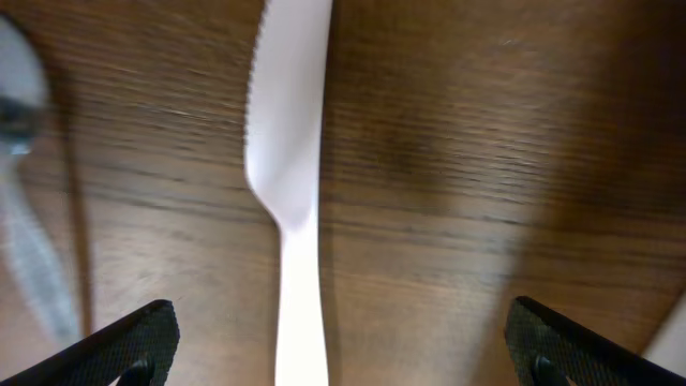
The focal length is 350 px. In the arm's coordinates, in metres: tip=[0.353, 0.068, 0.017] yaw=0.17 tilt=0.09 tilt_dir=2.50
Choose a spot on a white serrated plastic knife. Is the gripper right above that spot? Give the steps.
White serrated plastic knife: at (289, 62)
Spot straight below the gripper: (346, 260)
Error right in the picture ≈ -0.016 m
Error up in the picture ≈ 0.064 m
Picture right, in the arm's axes = (cos(yaw), sin(yaw)) = (cos(0.17), sin(0.17)) = (0.986, 0.169)
Picture up, in the arm's axes = (-sin(yaw), cos(yaw)) = (-0.169, 0.986)
Move = error right * picture right + error up * picture up = -0.016 * (0.986, 0.169) + 0.064 * (-0.169, 0.986) = (-0.027, 0.060) m
New position = tip + move = (0.353, 0.068) + (-0.027, 0.060) = (0.326, 0.128) m
Length of the move = sqrt((-0.027)^2 + 0.060^2) = 0.066 m
Lined up (within 0.02 m)? 0.066 >= 0.02, so no
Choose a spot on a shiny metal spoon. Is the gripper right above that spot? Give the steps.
Shiny metal spoon: at (32, 258)
Spot straight below the gripper: (346, 260)
Error right in the picture ≈ -0.117 m
Error up in the picture ≈ -0.005 m
Picture right, in the arm's axes = (cos(yaw), sin(yaw)) = (cos(0.17), sin(0.17)) = (0.986, 0.169)
Picture up, in the arm's axes = (-sin(yaw), cos(yaw)) = (-0.169, 0.986)
Move = error right * picture right + error up * picture up = -0.117 * (0.986, 0.169) + (-0.005) * (-0.169, 0.986) = (-0.115, -0.025) m
New position = tip + move = (0.353, 0.068) + (-0.115, -0.025) = (0.238, 0.043) m
Length of the move = sqrt((-0.115)^2 + (-0.025)^2) = 0.118 m
Lined up (within 0.02 m)? 0.118 >= 0.02, so no
